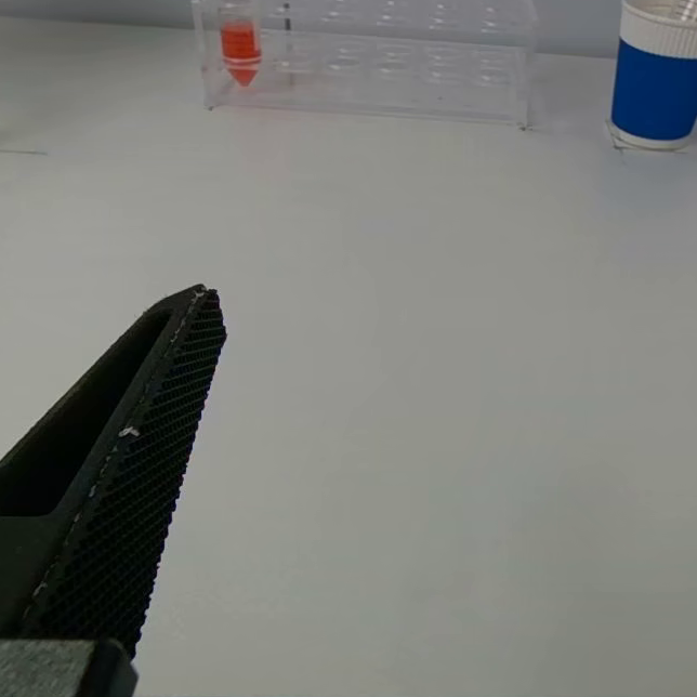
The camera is 21.2 cm above the table.
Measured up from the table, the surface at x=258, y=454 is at 0.0 cm.
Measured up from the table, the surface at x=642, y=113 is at 2.7 cm.
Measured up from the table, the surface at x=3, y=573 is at 14.7 cm.
